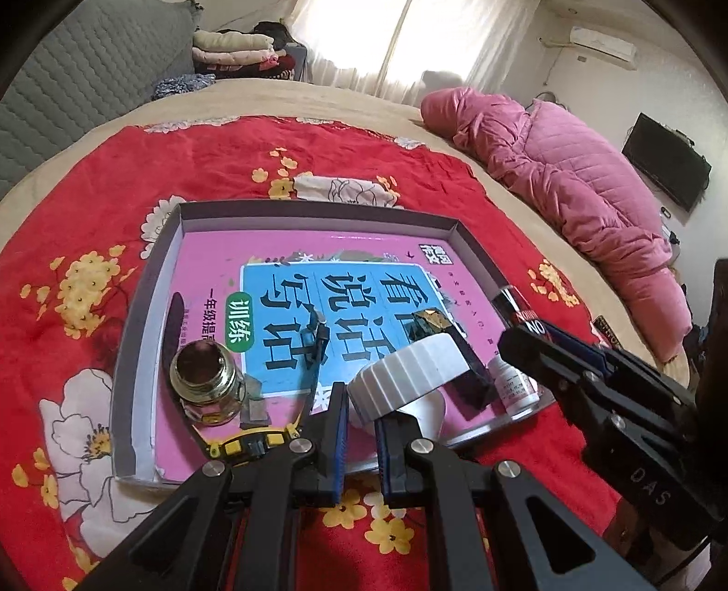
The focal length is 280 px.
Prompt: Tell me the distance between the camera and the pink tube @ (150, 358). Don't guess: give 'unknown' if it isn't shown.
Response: unknown

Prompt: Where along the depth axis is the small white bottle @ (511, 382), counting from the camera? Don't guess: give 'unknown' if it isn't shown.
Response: 7.0 inches

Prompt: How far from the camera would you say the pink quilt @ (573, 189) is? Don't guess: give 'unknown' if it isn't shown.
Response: 22.6 inches

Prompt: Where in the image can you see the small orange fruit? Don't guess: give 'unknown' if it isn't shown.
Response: unknown

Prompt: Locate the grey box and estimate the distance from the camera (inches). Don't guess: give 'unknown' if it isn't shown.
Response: (315, 209), 10.3 inches

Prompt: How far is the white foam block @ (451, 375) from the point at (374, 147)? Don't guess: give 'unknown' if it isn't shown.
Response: unknown

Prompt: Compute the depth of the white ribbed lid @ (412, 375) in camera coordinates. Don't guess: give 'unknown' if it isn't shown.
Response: 3.7 inches

